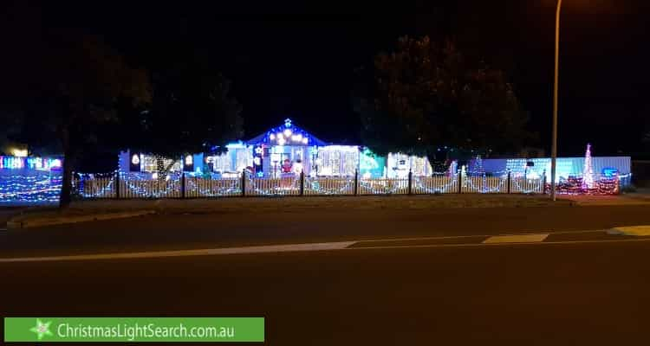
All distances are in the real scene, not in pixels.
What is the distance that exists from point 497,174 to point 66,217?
72.0 feet

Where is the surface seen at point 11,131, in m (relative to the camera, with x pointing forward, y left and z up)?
(16.72, 9.34, 1.25)

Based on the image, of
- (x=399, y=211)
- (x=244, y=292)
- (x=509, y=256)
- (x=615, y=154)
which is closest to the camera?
(x=244, y=292)

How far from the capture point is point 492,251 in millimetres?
11008

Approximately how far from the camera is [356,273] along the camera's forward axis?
885 cm

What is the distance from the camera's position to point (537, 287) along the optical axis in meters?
7.94

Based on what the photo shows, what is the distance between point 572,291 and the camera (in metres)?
7.76

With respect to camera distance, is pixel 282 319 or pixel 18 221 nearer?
pixel 282 319

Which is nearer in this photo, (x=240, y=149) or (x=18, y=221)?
(x=18, y=221)

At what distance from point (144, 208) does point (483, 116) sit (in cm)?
1533

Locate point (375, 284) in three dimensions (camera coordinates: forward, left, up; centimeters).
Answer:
(815, -74, -162)

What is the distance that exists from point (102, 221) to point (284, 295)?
10.8 meters

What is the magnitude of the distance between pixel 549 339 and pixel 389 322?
1.68 metres

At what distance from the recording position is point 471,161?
36.1 m

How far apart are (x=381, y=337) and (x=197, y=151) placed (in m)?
20.1

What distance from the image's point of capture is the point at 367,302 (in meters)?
7.16

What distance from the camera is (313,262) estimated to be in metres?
9.80

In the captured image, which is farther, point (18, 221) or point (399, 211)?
point (399, 211)

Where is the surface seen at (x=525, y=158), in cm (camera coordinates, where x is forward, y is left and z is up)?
(3597, -1286, 92)

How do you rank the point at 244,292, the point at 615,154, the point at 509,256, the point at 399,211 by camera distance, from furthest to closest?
the point at 615,154 → the point at 399,211 → the point at 509,256 → the point at 244,292

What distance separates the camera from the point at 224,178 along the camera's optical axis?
22.7m

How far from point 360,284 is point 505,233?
685 cm

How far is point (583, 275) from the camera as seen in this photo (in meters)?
8.73
